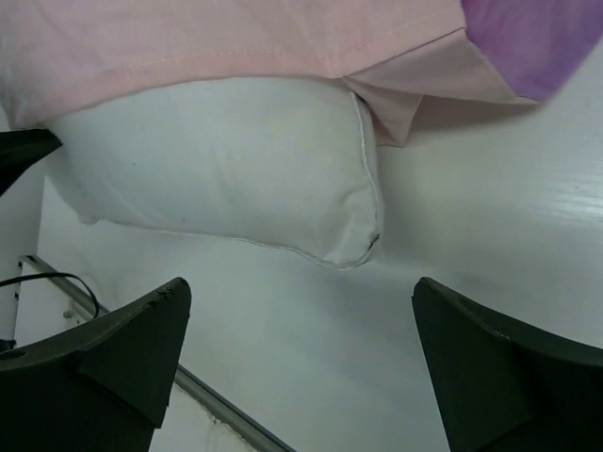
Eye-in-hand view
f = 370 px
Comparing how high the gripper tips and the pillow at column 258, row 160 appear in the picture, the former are lower.
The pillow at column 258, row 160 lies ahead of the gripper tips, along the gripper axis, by 6.2 cm.
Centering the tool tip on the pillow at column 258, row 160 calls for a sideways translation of 2.0 cm to the left.
